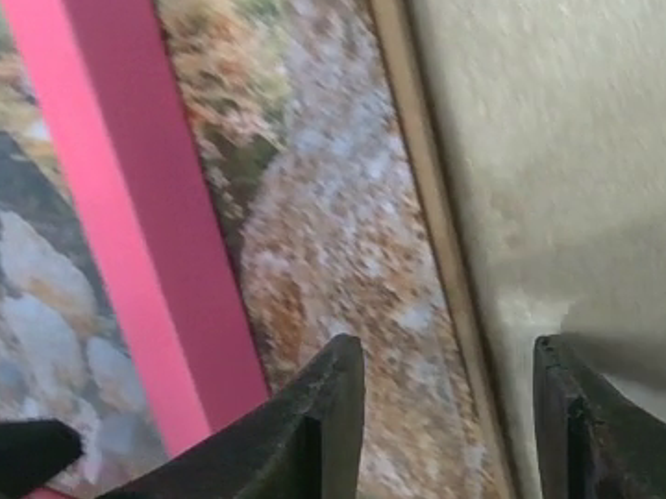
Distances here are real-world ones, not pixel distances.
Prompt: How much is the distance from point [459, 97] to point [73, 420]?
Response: About 199 mm apart.

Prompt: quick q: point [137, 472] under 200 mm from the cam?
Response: No

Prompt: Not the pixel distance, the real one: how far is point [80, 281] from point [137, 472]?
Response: That's roughly 67 mm.

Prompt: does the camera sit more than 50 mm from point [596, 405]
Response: Yes

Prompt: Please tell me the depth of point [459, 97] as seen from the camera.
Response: 141 mm, roughly.

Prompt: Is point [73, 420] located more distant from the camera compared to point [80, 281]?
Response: Yes

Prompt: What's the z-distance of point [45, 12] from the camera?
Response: 168 mm from the camera.

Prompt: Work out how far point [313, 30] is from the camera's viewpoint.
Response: Point [313, 30] sits about 151 mm away.

